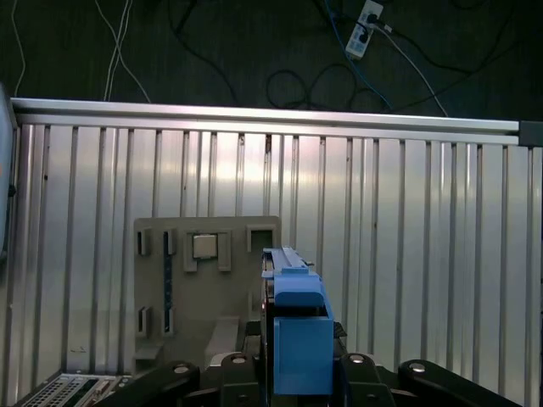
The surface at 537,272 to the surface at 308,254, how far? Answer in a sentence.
The surface at 537,272 and the surface at 308,254 sit about 35.0 cm from each other.
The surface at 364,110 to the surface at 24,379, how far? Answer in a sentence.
The surface at 364,110 and the surface at 24,379 sit about 130.2 cm from each other.
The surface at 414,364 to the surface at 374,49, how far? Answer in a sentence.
The surface at 414,364 and the surface at 374,49 sit about 147.3 cm from each other.
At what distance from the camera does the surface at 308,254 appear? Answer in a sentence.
Relative to the camera, the surface at 308,254 sits at a depth of 49.0 cm.
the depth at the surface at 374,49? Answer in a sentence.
The surface at 374,49 lies at roughly 135.4 cm from the camera.
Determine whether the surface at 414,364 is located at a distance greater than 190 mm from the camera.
no
